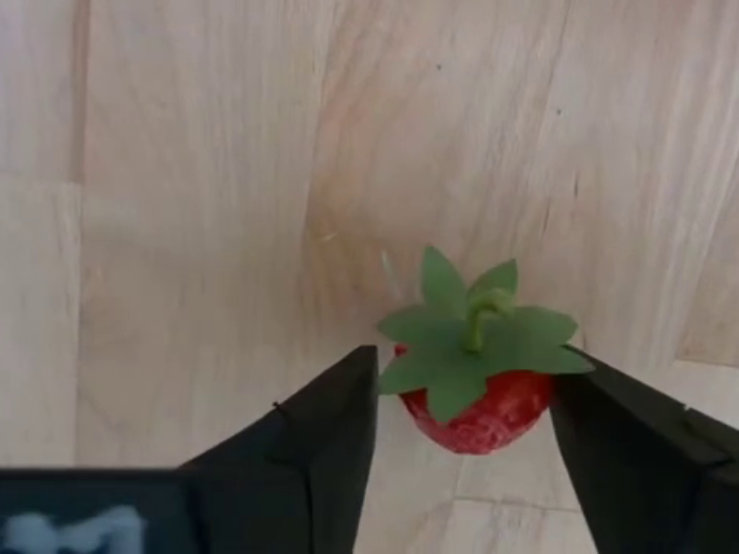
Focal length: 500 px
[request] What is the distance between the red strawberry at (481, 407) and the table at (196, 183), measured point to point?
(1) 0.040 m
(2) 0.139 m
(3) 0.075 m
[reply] 3
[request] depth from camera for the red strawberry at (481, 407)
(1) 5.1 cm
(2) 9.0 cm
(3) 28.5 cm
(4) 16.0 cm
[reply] 2
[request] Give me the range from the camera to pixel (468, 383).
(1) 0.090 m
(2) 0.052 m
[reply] 1
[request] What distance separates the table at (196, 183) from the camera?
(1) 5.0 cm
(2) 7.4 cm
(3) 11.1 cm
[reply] 3
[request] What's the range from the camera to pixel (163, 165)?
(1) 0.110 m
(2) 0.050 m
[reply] 1
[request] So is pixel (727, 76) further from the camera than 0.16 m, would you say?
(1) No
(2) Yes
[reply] 1
